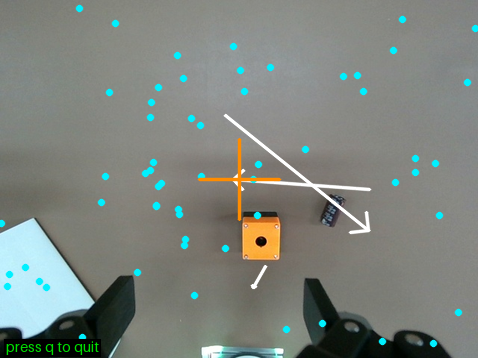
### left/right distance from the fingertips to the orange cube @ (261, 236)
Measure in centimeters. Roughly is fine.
right 5

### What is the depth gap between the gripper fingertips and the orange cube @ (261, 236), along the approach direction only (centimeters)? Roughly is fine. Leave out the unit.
39

